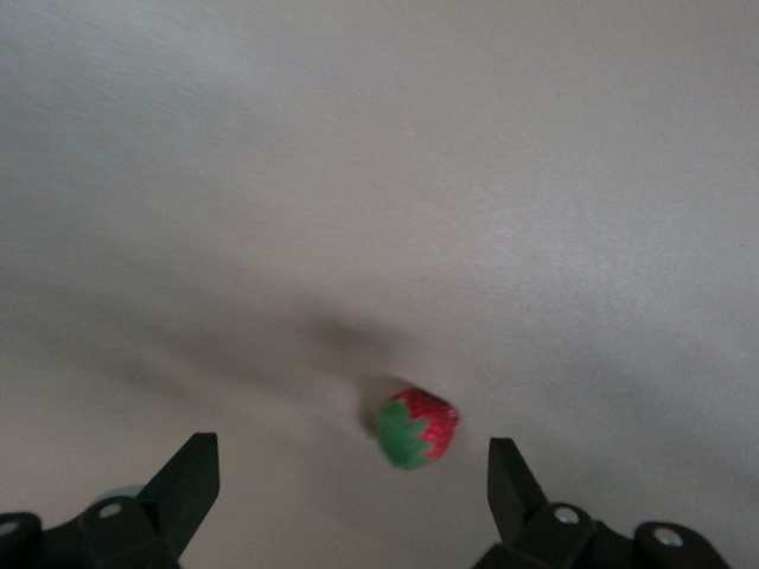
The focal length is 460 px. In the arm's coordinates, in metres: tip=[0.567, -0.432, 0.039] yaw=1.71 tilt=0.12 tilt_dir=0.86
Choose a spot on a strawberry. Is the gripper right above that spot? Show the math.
Strawberry: pixel (418, 423)
Going straight down, the gripper lands at: (353, 415)
Offset right in the image ≈ 0.027 m
Offset up in the image ≈ -0.001 m
Image right, in the arm's axes = (cos(yaw), sin(yaw)) = (cos(1.71), sin(1.71)) = (-0.139, 0.990)
Image up, in the arm's axes = (-sin(yaw), cos(yaw)) = (-0.990, -0.139)
Move = offset right × image right + offset up × image up = 0.027 × (-0.139, 0.990) + (-0.001) × (-0.990, -0.139) = (-0.003, 0.027) m
New position = tip + move = (0.567, -0.432) + (-0.003, 0.027) = (0.564, -0.405) m
Distance to move = √((-0.003)² + 0.027²) = 0.027 m
Lined up (within 0.02 m)? 0.027 ≥ 0.02, so no
